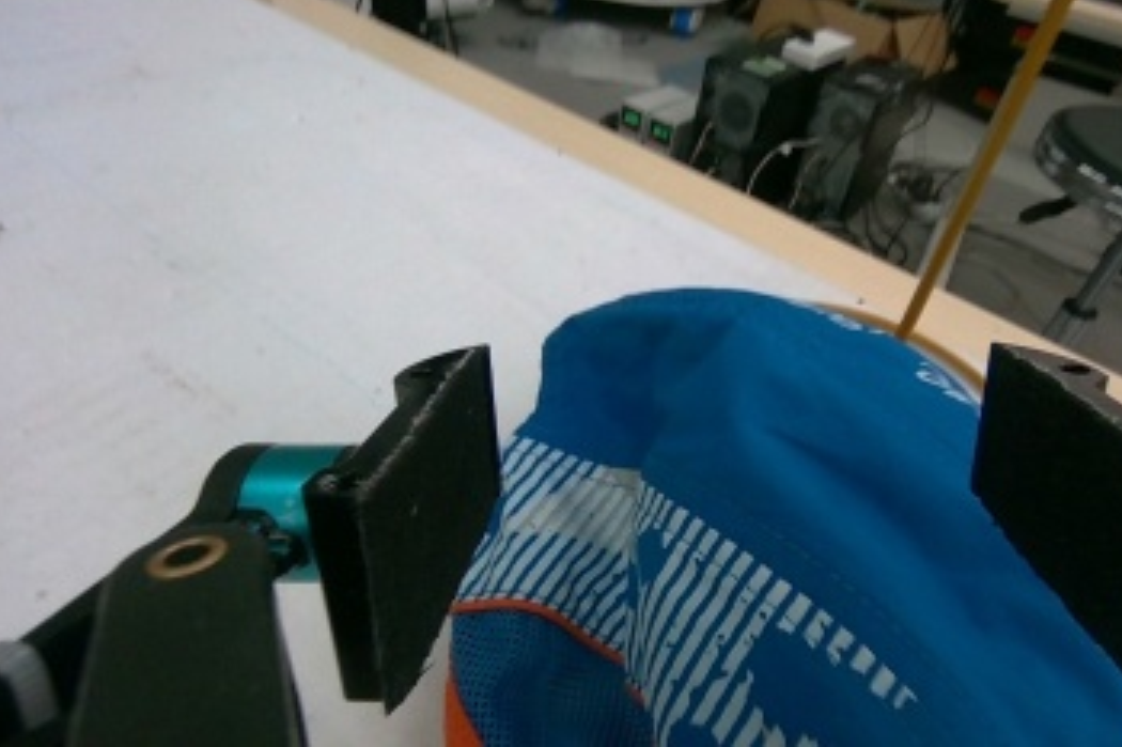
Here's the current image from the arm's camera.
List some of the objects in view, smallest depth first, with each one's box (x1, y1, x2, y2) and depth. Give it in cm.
1. black speaker: [692, 38, 824, 202], 146.8 cm
2. black speaker: [795, 58, 923, 221], 154.9 cm
3. white power adapter: [782, 29, 853, 71], 156.2 cm

